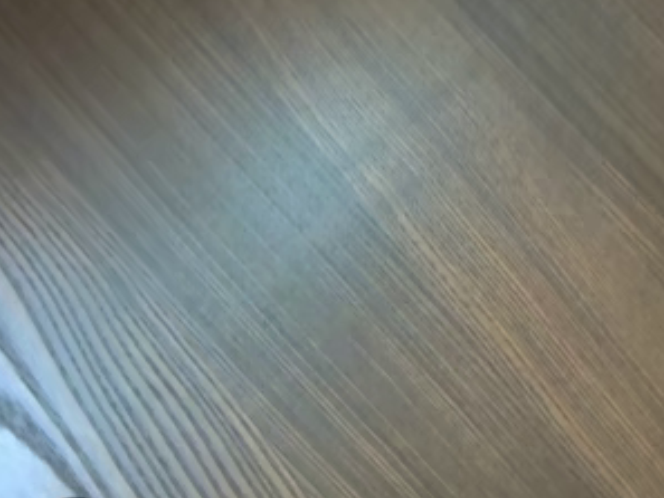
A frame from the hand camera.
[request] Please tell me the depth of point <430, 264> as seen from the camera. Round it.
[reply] 15 inches.
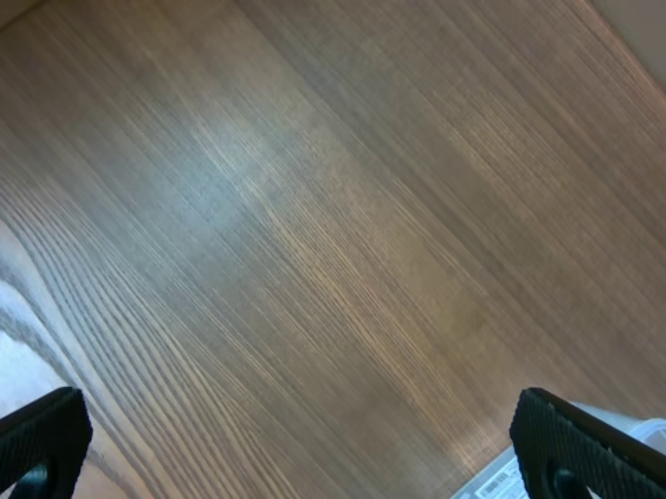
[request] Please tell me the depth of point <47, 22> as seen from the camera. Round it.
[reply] 15 inches.
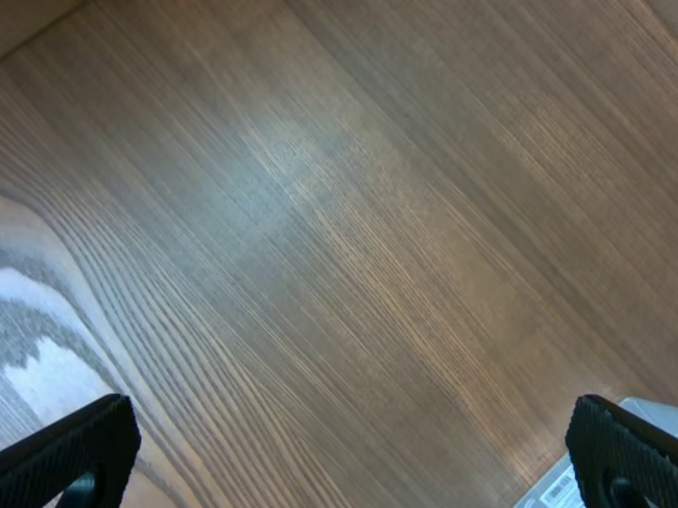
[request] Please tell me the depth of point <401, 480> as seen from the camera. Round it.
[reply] 15 inches.
